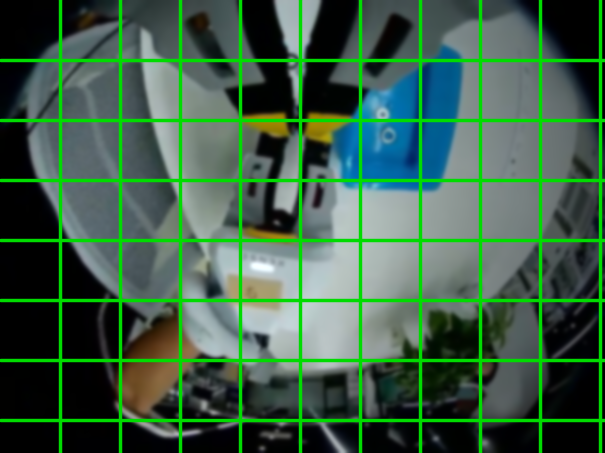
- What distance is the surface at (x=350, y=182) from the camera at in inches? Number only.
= 7.5
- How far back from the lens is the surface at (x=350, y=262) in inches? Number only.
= 14.0
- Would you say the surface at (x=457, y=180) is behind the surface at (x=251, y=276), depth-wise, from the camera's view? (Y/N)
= Y
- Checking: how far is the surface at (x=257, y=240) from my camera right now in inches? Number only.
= 3.5
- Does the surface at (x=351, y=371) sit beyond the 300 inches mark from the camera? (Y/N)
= N
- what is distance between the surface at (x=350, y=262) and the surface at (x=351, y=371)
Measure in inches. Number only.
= 242.4
